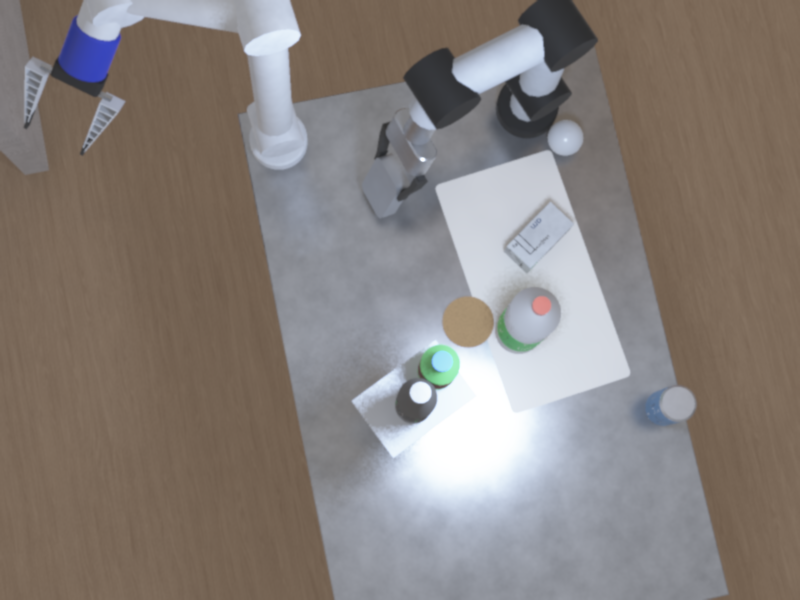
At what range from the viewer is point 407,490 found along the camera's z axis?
2343mm

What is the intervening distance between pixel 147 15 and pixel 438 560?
3.589 feet

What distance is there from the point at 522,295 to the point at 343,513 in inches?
21.03

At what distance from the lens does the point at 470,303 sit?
2.397m

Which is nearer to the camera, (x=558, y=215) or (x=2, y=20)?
(x=558, y=215)

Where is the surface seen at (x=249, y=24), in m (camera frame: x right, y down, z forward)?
(-0.209, -0.382, 1.775)

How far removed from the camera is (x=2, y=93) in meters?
2.976

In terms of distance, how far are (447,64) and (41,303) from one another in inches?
65.31

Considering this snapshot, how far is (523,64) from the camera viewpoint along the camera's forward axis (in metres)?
2.038

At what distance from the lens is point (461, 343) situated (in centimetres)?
238.5

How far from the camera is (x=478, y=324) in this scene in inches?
94.15

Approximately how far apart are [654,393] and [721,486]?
3.455 feet

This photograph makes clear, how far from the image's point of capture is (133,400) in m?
3.276

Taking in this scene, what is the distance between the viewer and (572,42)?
6.562 feet

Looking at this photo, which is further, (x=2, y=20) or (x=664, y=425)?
(x=2, y=20)

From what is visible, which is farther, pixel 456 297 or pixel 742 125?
pixel 742 125

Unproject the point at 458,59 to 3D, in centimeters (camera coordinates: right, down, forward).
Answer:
(9.4, -38.6, 205.3)
